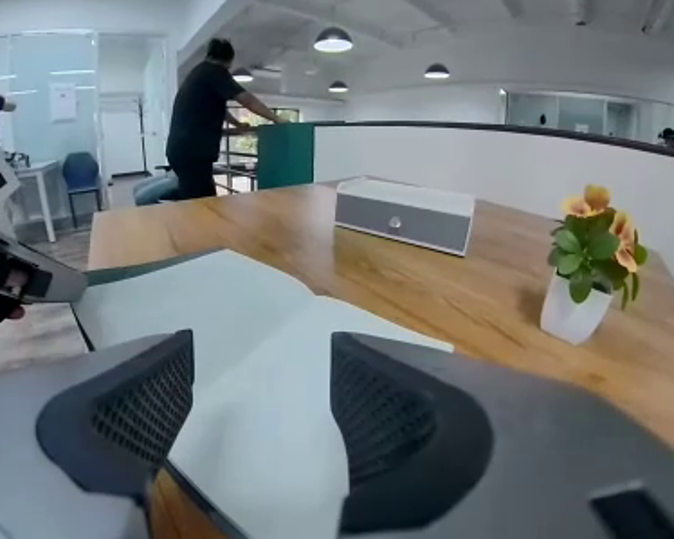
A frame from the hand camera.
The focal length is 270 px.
Prompt: whats closer to the camera the point at [123, 148] or the point at [256, 242]
Response: point at [256, 242]

Prompt: Any idea how far the point at [462, 282] is from the notebook @ [231, 327] (inches)? Digits only.
Response: 12.1

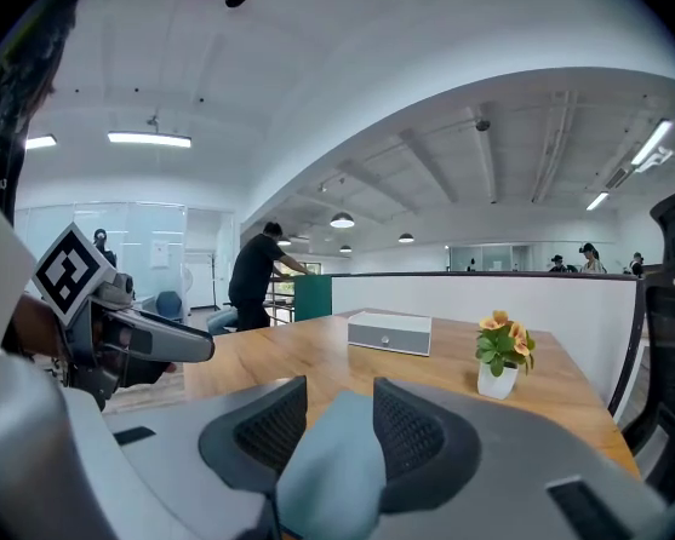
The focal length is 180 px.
Prompt: whats closer to the camera the point at [273, 436] or the point at [354, 176]
Response: point at [273, 436]

Prompt: Any idea how far the point at [252, 316] is from the point at [308, 287] (inches)? Digits only.
Response: 22.8

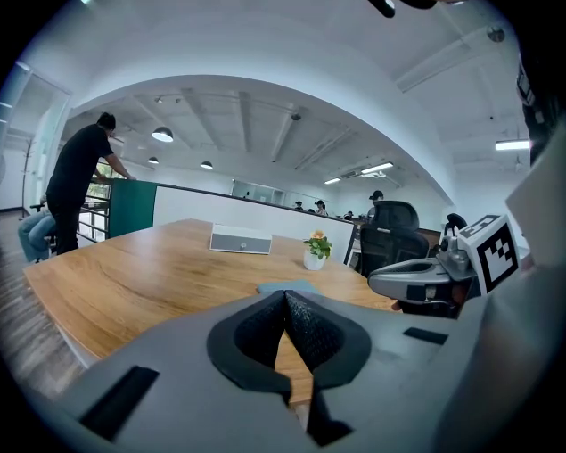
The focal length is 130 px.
Prompt: whats closer to the camera the point at [276, 171] or the point at [253, 228]
Response: point at [253, 228]

Prompt: Any idea how far the point at [253, 228] is from the point at [396, 172] (inches)? Digits only.
Response: 196.2

